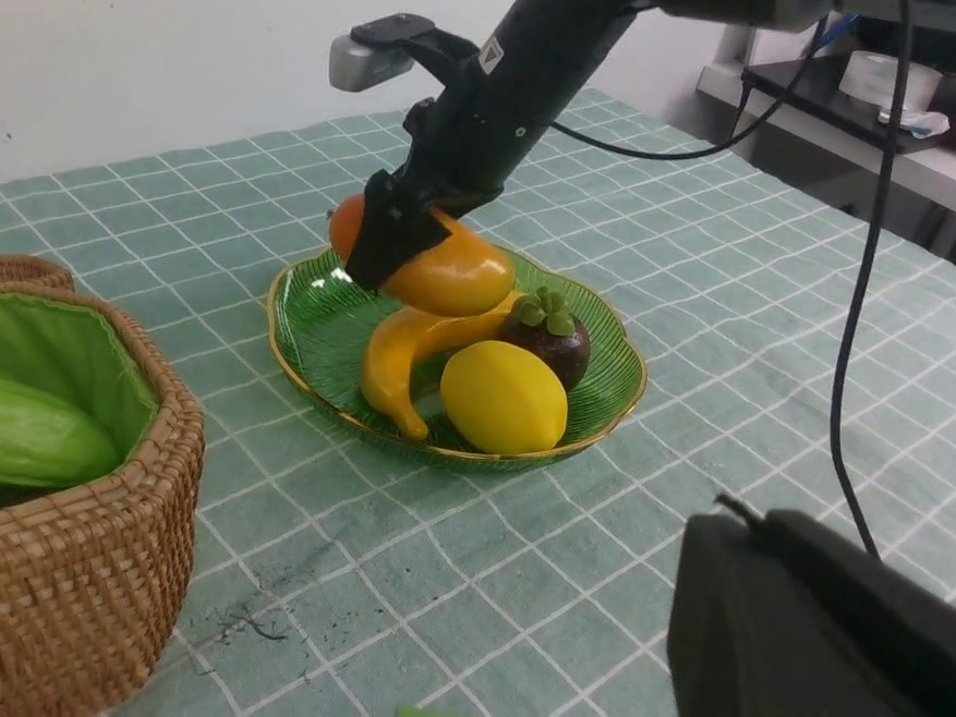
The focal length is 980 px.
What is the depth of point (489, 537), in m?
0.54
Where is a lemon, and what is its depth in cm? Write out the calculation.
Location: (500, 388)
Endpoints: (442, 397), (566, 397)
Size in pixels = 566 - 442 = 124 px
Physical size ≈ 7.2 cm
Distance = focal length * physical size / size in pixels = 980 * 7.2 / 124 = 56.9 cm
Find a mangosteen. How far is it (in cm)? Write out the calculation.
Location: (539, 328)
Endpoints: (514, 304), (587, 360)
Size in pixels = sqrt((587 - 514)^2 + (360 - 304)^2) = 92 px
Physical size ≈ 5.8 cm
Distance = focal length * physical size / size in pixels = 980 * 5.8 / 92 = 61.8 cm
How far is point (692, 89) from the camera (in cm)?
136.0
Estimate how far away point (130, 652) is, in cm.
41.8
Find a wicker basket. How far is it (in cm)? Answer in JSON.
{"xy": [1, 615], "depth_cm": 35.8}
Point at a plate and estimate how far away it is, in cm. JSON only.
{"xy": [326, 312], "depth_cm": 68.8}
